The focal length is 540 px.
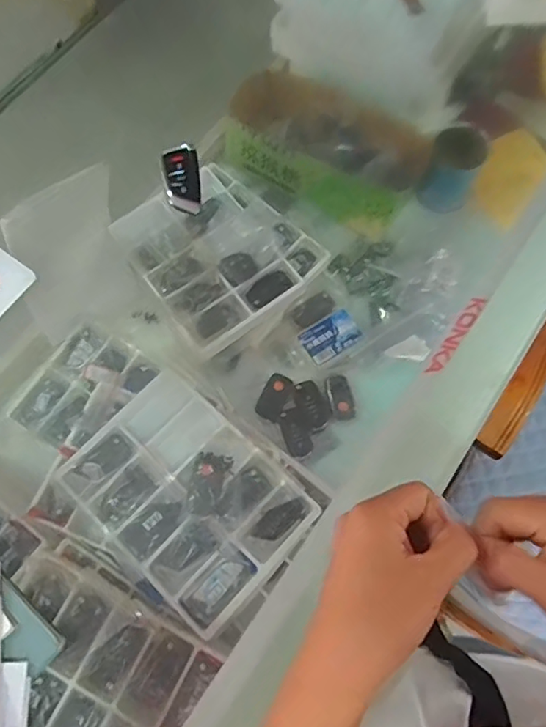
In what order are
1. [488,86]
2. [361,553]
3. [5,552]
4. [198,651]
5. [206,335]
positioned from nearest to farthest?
1. [361,553]
2. [198,651]
3. [5,552]
4. [206,335]
5. [488,86]

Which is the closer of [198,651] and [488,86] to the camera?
[198,651]

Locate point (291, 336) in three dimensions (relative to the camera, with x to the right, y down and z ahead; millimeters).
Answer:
(28, -39, 790)

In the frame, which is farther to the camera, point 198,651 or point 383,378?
point 383,378

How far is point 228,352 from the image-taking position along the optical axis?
0.73m

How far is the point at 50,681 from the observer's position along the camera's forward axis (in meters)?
0.52

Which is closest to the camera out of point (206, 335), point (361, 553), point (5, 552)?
point (361, 553)

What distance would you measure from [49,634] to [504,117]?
985mm

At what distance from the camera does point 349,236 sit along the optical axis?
0.80m

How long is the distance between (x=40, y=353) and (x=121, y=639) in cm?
40.1

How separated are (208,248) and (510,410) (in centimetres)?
47.4

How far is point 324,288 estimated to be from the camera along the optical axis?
78.7cm

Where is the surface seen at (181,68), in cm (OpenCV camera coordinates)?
(-15.5, -50.2, 91.3)

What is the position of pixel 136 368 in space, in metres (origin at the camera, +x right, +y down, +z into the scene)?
(-0.185, 0.007, 0.730)

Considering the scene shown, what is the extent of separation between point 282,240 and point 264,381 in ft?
0.66

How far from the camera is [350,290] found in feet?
2.57

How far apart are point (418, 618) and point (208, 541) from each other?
1.110ft

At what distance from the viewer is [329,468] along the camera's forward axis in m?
0.71

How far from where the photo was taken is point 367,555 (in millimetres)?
265

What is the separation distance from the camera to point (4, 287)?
47.2 centimetres

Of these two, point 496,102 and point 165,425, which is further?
point 496,102

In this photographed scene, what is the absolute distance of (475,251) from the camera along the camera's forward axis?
2.694 feet

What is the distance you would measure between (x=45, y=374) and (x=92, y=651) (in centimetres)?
36.7
